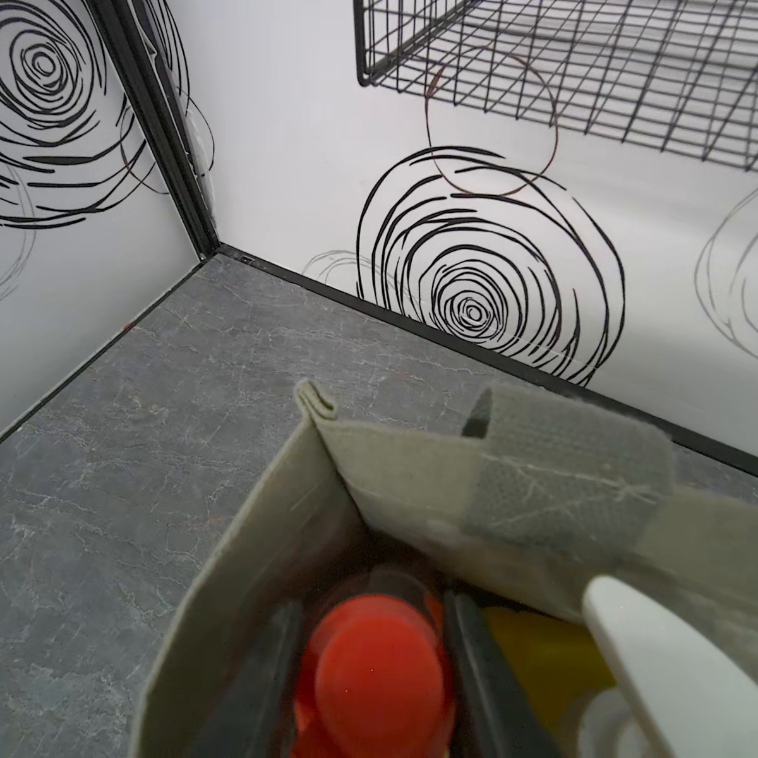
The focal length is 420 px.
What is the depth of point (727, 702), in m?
0.075
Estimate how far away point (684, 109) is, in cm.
29.1
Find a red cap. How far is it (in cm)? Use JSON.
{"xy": [380, 683], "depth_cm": 7.4}
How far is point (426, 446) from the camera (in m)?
0.103
